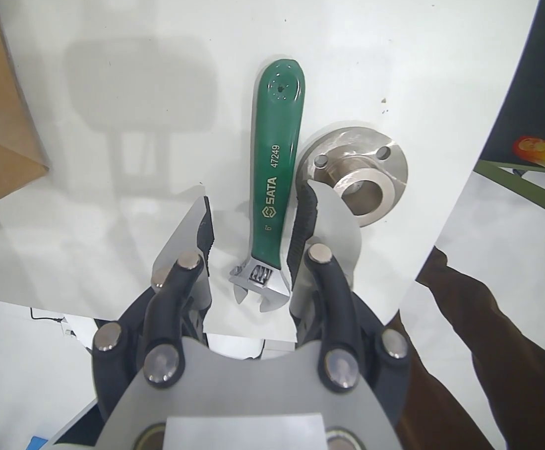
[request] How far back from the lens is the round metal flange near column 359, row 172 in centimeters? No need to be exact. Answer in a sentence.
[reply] It's 10 cm away.
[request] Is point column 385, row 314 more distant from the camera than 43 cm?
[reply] no
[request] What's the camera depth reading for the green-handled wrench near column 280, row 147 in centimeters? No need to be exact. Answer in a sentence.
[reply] The camera is 11 cm from the green-handled wrench near column 280, row 147.
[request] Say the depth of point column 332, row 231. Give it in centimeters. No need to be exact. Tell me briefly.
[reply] 10 cm.
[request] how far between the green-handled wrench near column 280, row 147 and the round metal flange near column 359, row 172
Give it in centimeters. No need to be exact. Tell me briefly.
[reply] Best guess: 4 cm.
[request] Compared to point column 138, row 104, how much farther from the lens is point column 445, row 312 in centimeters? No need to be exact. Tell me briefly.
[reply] About 61 cm.
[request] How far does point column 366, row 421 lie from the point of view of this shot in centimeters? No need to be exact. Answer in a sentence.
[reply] It's about 5 cm away.
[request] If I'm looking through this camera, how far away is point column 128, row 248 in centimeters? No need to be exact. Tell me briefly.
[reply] About 16 cm.
